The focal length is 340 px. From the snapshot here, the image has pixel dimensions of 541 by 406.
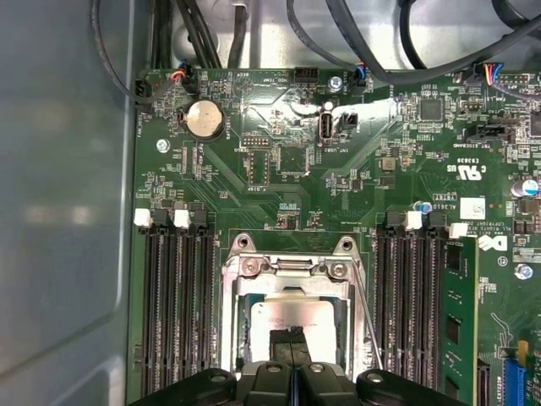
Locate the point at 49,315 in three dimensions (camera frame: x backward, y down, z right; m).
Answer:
(-0.126, 0.041, -0.083)

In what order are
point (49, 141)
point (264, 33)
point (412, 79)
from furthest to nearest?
point (264, 33), point (412, 79), point (49, 141)

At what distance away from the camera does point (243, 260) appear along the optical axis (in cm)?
17.7

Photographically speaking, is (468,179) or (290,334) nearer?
(290,334)

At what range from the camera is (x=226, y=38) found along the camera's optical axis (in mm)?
205

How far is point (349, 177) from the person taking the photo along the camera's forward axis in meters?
0.18

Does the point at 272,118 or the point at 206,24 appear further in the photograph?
the point at 206,24

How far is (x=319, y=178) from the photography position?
18.2 cm

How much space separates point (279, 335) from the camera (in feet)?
0.48

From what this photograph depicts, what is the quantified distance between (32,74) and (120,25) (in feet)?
0.24

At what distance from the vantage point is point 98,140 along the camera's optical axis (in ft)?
0.52

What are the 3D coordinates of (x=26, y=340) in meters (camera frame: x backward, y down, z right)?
(-0.115, 0.046, -0.084)

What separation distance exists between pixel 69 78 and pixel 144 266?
98mm

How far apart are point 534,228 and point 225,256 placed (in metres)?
0.16

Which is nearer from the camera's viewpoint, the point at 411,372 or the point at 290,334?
the point at 290,334

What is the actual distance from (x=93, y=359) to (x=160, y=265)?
5.3 cm

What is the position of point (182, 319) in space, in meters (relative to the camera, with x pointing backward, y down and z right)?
(-0.180, 0.061, -0.047)

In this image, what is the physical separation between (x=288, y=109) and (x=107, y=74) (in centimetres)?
9.3

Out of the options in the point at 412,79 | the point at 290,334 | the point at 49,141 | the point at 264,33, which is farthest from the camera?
the point at 264,33

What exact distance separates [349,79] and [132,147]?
125 mm

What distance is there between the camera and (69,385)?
13.9cm

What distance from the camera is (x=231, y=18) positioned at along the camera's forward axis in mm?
205

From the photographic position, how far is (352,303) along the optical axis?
176 mm
